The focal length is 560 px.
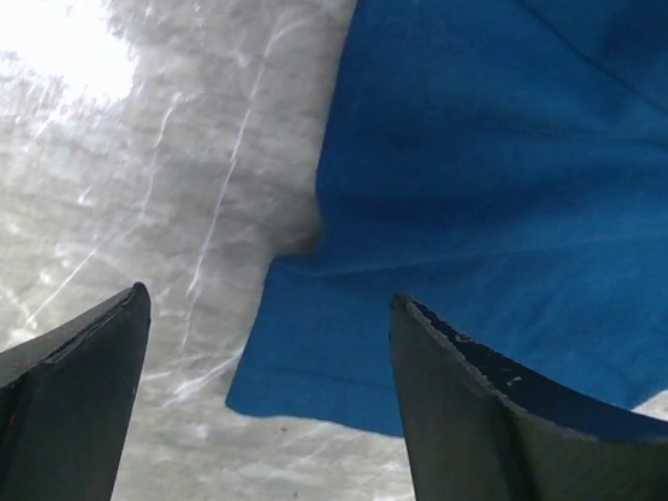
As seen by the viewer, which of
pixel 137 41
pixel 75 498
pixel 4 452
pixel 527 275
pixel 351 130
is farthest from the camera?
pixel 527 275

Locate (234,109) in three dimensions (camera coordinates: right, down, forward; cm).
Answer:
(-3.0, -4.2, 16.3)

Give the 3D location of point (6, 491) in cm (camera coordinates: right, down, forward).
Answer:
(-4.6, 3.4, 7.4)

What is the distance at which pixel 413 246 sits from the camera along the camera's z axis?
19.1cm

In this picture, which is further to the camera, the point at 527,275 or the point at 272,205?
the point at 527,275

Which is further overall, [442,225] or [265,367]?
[265,367]

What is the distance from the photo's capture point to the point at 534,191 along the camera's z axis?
0.19m

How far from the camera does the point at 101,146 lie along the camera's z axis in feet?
0.53

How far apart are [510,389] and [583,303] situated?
0.488 ft

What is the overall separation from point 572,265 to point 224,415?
0.15 meters

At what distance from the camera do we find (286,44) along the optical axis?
156mm

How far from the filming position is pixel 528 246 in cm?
20.0

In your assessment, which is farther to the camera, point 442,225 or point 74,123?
point 442,225

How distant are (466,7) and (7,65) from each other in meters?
0.13

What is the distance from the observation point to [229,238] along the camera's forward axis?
185mm

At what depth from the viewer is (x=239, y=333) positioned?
20.6 centimetres

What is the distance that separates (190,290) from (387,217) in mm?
73

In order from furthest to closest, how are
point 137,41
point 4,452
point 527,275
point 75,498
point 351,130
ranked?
point 527,275
point 351,130
point 137,41
point 75,498
point 4,452

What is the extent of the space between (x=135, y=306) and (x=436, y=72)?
0.351ft

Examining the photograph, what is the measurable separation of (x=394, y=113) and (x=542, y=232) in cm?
7.0

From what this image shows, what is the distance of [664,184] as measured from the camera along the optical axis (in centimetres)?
19.4

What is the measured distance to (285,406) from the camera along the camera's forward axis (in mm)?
227

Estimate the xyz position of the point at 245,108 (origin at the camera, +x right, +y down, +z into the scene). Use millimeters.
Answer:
(-26, -43, 163)
